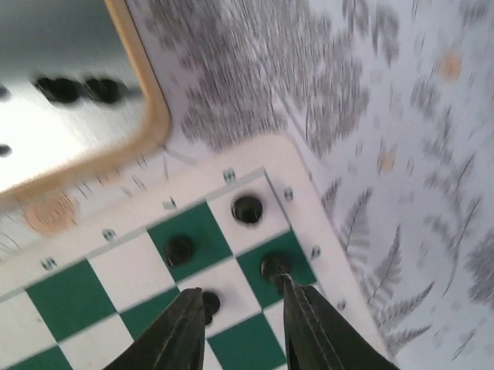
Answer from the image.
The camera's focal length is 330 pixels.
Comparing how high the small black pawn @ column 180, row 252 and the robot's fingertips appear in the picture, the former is higher.
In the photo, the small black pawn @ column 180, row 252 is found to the left of the gripper.
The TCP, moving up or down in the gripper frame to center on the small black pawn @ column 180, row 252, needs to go 3.9 cm down.
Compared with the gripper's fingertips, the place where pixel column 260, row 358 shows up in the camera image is lower.
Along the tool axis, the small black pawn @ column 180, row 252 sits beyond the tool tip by 7.8 cm.
